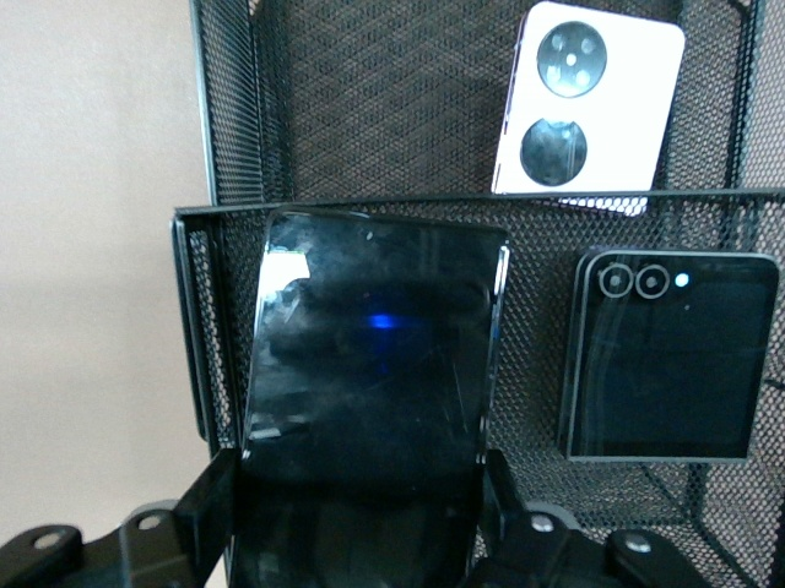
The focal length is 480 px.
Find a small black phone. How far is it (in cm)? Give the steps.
Pixel: (669, 325)
Endpoints: (656, 459), (679, 251)
Apparent span = √((679 - 656)² + (459 - 251)²) = 209 px
Real span ≈ 8.2 cm
Distance from the camera = focal length × real span / apparent span = 480 × 8.2 / 209 = 18.8 cm
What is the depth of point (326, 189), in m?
0.30
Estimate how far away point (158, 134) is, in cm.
29.0
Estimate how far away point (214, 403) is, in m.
0.18
